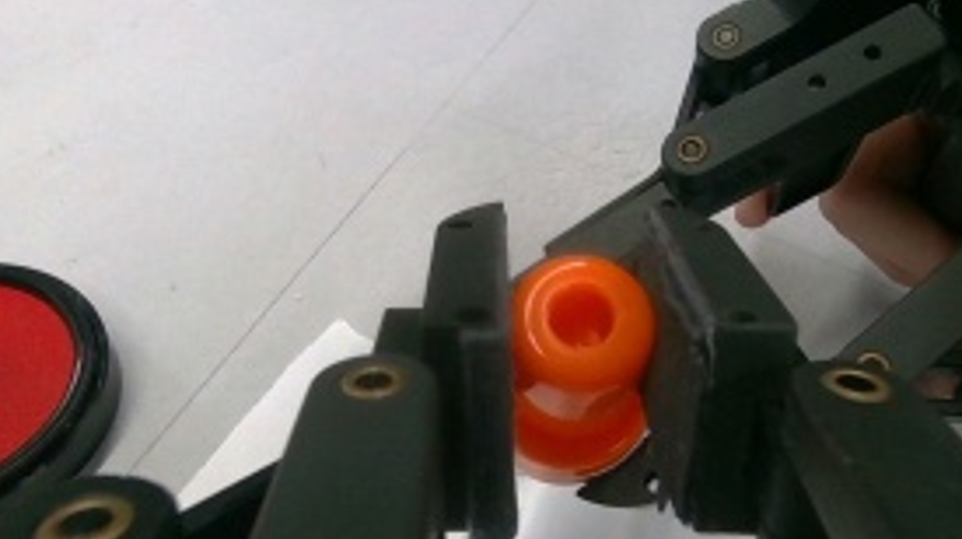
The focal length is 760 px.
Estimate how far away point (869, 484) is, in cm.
6.0
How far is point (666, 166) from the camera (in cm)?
12.9
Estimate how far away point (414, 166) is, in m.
0.240
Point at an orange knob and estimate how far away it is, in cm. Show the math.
Pixel: (578, 302)
Edges: (582, 257), (582, 477)
Span in the image = 477 − 257 = 220 px
True span ≈ 3.0 cm
Distance from the camera = focal length × true span / span in the image = 760 × 3.0 / 220 = 10.4 cm
